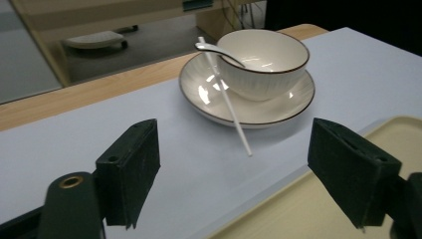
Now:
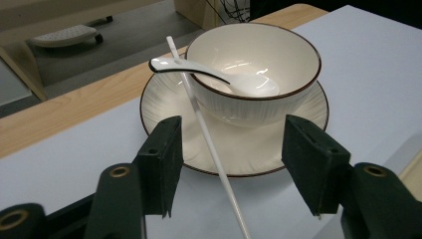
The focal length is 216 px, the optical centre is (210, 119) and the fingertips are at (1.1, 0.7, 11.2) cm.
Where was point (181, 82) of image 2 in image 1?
[209, 68]
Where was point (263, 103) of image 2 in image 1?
[266, 76]
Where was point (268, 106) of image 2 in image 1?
[270, 78]
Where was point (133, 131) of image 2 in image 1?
[165, 105]
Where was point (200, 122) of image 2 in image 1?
[223, 94]
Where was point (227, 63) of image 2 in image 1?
[243, 57]
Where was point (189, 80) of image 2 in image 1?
[218, 61]
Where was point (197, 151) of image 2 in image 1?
[218, 113]
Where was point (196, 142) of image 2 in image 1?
[218, 108]
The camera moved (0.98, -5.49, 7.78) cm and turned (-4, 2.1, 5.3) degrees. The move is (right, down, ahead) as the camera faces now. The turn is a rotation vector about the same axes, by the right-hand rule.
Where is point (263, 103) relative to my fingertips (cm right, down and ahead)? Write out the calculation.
Match in image 1: (266, 76)
Lens distortion: small
With the camera's turn undone = (266, 76) rotated by (4, -2.1, -5.3) degrees = (254, 56)
Shift in y = 56 − 103 = -47 px
Pixels from centre = 56 − 119 = -63 px
Depth = (focal length × move down − pixels from centre × move ahead) / shift = (216 × (-5.49) − (-63) × 7.78) / (-47) = (-1185.84 − (-490.14)) / (-47) = -695.7 / (-47) = 14.8 cm
Right of the camera = (x − centre x) × depth / focal length = (263 − 210) × 14.8 / 216 = 3.6 cm
Down from the camera = (y − centre y) × depth / focal length = (103 − 119) × 14.8 / 216 = -1.1 cm
Offset = (right, down, depth) − fingertips = (3.6, -1.1, 14.8) − (1.1, 0.7, 11.2) = (2.5, -1.8, 3.6) cm
Would the fingertips close on that exact spot? no
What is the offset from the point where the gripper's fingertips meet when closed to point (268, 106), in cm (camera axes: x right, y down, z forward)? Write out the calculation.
Match in image 1: (270, 78)
Lens distortion: small
With the camera's turn undone = (270, 78) rotated by (4, -2.1, -5.3) degrees = (258, 58)
Shift in y = 58 − 106 = -48 px
Pixels from centre = 58 − 119 = -61 px
Depth = (focal length × move down − pixels from centre × move ahead) / shift = (216 × (-5.49) − (-61) × 7.78) / (-48) = (-1185.84 − (-474.58)) / (-48) = -711.26 / (-48) = 14.8 cm
Right of the camera = (x − centre x) × depth / focal length = (268 − 210) × 14.8 / 216 = 4.0 cm
Down from the camera = (y − centre y) × depth / focal length = (106 − 119) × 14.8 / 216 = -0.9 cm
Offset = (right, down, depth) − fingertips = (4.0, -0.9, 14.8) − (1.1, 0.7, 11.2) = (2.9, -1.6, 3.6) cm
Would the fingertips close on that exact spot? no
